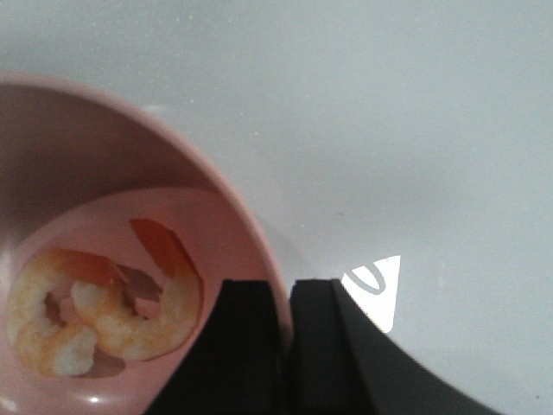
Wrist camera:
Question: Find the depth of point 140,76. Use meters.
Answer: Roughly 0.156 meters

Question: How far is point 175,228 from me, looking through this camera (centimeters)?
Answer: Roughly 15.6 centimeters

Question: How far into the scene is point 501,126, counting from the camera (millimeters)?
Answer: Roughly 158 millimeters

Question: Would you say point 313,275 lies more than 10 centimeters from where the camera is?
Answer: Yes

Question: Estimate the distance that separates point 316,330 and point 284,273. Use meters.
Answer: Roughly 0.077 meters

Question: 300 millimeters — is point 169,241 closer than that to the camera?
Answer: Yes

